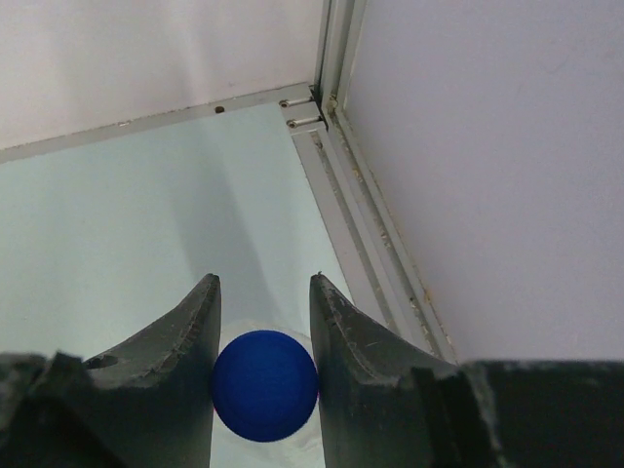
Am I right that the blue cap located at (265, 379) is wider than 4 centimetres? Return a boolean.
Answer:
False
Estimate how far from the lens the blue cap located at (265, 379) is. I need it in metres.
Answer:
0.105
